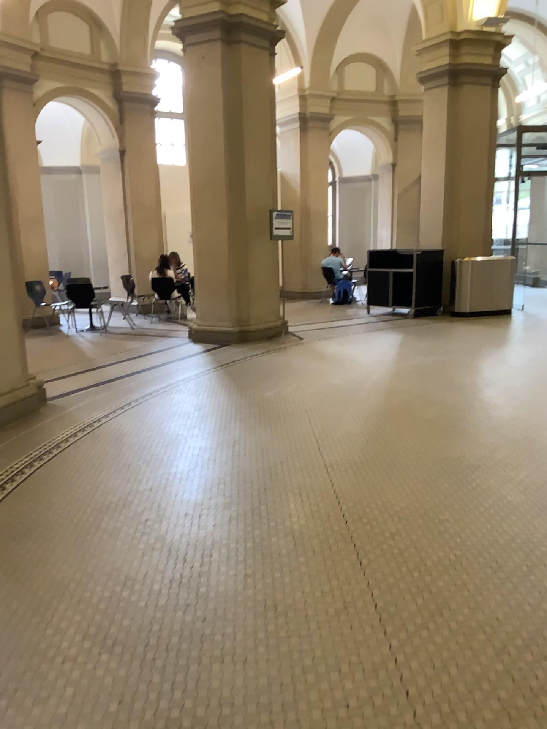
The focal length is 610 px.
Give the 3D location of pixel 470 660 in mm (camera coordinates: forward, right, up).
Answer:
(2076, 666, -1018)

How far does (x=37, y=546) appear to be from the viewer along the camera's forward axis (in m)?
2.92

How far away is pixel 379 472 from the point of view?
12.2 feet

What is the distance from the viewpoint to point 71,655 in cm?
215

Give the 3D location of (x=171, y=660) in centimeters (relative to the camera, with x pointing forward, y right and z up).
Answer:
(211, -36, -103)

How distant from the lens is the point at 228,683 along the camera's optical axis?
2002 millimetres

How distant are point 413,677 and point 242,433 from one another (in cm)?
270

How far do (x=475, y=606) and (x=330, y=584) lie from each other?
579mm

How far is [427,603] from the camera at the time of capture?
240cm

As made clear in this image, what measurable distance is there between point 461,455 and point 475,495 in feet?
2.09

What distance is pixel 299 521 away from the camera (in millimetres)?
3117

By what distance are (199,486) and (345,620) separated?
1483 millimetres

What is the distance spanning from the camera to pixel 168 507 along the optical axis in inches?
131

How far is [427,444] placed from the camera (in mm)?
4219

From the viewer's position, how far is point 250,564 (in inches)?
107

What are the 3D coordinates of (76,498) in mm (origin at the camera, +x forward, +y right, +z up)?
(3459, -1123, -773)

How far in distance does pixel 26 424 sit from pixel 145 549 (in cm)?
246
